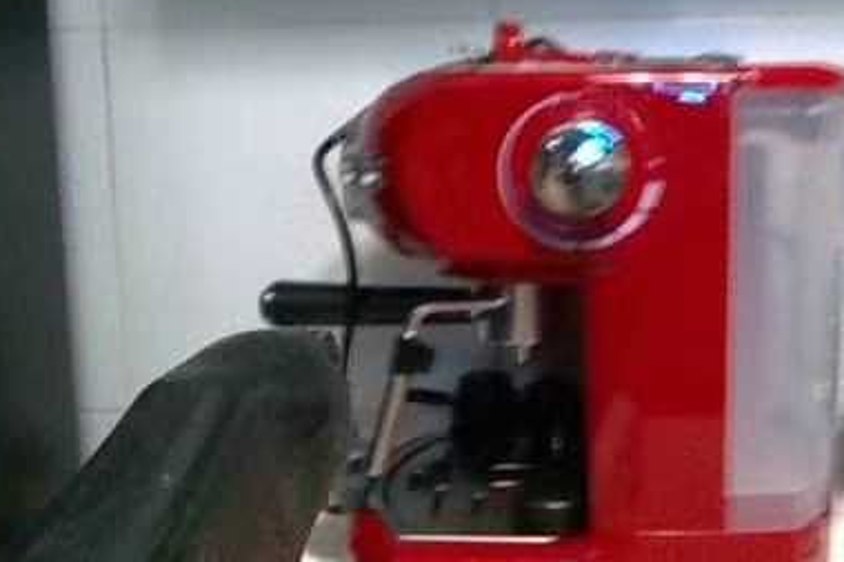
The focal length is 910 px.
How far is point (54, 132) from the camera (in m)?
0.613
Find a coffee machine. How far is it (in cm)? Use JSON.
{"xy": [634, 214], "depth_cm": 42.9}
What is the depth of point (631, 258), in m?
0.434
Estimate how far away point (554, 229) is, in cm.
42.9
